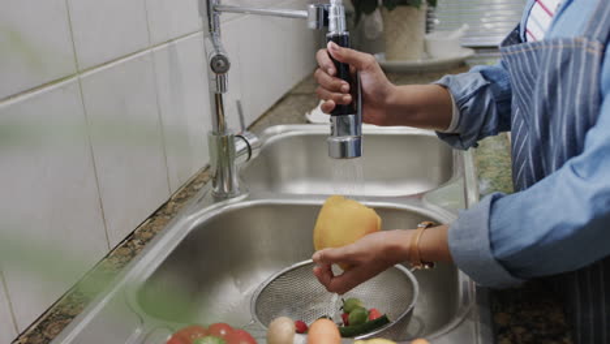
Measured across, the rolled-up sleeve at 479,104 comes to thirteen centimetres.
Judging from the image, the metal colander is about twenty-three centimetres long.
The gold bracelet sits one hundred five centimetres from the camera.
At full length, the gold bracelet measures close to five centimetres.
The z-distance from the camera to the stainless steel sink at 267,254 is one hundred forty-six centimetres.
